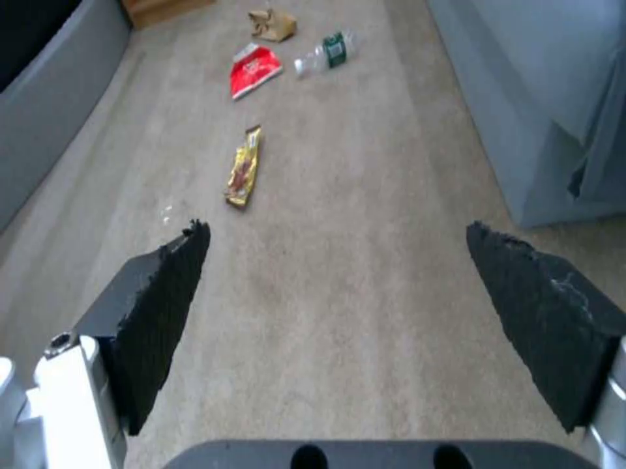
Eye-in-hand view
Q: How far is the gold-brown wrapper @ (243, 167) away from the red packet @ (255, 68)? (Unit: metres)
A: Around 0.312 metres.
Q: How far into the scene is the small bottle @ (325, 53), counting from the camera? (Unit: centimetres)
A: Around 89.3 centimetres.
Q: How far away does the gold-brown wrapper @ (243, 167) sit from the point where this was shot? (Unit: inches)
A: Around 30.4 inches.
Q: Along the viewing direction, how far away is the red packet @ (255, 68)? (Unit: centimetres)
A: Around 95.4 centimetres.
